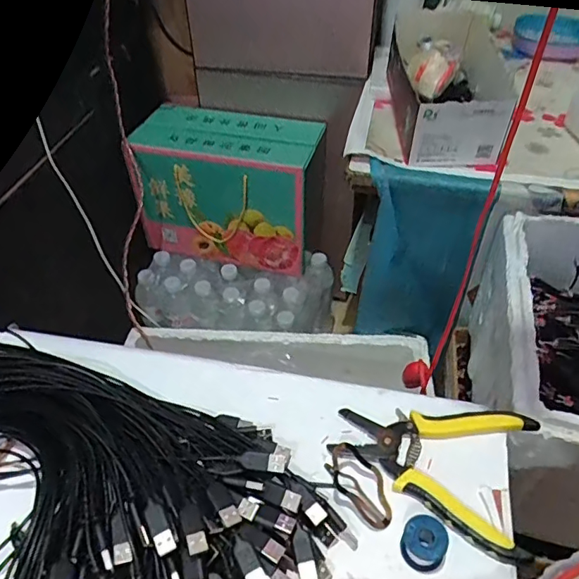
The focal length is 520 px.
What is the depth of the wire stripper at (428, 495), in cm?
42.8
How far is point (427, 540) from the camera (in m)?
0.356
